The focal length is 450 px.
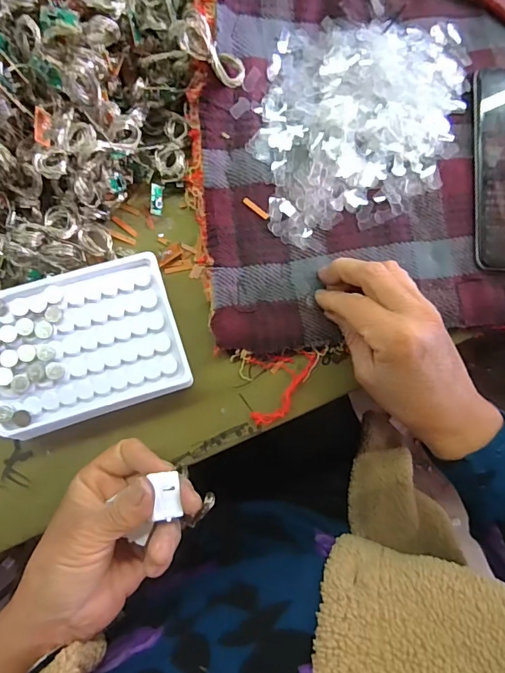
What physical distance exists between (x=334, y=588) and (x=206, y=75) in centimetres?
35.2

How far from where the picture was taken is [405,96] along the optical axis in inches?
14.07

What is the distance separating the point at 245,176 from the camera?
13.53 inches

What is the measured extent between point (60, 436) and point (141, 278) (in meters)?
0.128

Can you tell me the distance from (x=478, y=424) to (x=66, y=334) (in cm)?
28.1

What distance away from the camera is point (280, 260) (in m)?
0.342

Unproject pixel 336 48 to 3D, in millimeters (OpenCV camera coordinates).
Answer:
(64, -216, 358)

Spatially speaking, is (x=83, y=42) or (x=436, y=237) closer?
(x=83, y=42)

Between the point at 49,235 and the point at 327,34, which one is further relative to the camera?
the point at 327,34

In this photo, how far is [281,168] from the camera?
0.345 m

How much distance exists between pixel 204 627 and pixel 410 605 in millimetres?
126

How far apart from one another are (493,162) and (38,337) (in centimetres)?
36.1

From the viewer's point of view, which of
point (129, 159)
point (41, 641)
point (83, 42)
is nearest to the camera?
point (41, 641)

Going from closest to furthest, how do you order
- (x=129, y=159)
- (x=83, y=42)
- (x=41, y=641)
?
1. (x=41, y=641)
2. (x=83, y=42)
3. (x=129, y=159)

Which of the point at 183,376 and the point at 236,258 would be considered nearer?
the point at 183,376

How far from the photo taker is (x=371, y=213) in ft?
1.147

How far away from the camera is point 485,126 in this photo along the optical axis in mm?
366

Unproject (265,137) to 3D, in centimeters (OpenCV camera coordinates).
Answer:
(0.9, -14.7, 34.7)

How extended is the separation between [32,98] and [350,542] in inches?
14.64

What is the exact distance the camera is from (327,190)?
0.348m

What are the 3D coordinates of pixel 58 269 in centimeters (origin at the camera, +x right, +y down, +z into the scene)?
(-13.8, -4.6, 32.1)

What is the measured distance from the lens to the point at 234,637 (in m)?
0.255

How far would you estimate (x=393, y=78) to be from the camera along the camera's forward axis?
0.356 metres
